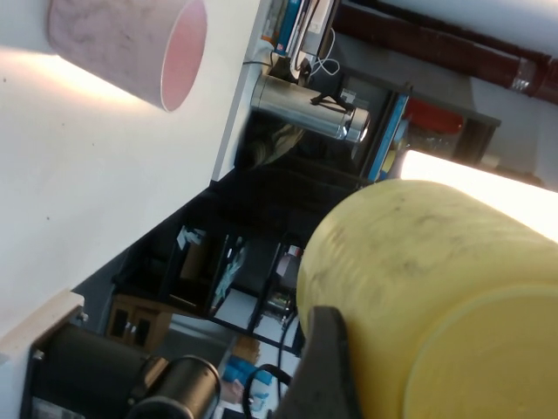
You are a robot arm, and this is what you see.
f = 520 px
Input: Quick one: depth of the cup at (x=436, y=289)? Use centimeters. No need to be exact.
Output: Its depth is about 10 cm.
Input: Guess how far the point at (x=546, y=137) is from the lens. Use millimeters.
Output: Looks like 2406 mm.
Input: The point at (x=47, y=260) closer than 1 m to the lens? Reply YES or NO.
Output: YES
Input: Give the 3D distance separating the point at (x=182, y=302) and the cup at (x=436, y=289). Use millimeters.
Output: Roughly 2236 mm.
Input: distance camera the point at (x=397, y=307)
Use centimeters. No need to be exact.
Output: It's 10 cm away.
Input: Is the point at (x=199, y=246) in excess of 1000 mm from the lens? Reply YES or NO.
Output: YES
